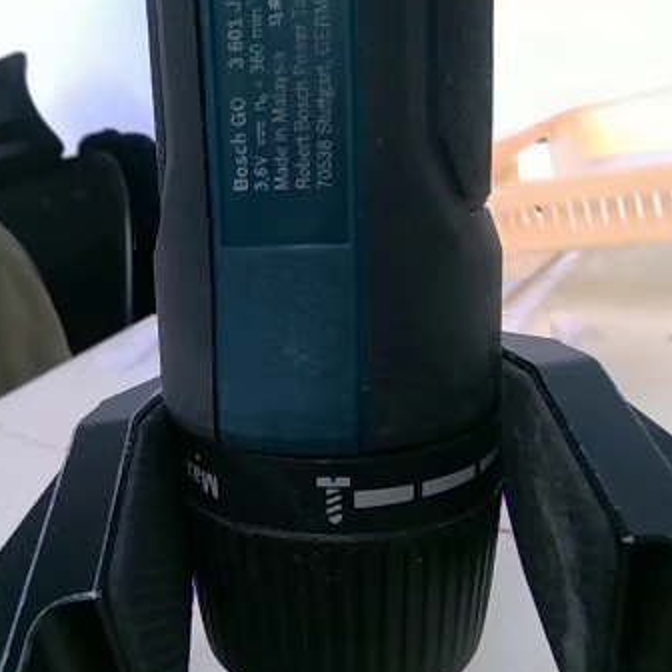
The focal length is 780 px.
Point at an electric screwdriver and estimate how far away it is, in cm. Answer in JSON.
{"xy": [331, 257], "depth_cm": 7.2}
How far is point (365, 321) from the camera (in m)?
0.074
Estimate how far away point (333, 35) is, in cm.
6.8
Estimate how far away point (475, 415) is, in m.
0.081
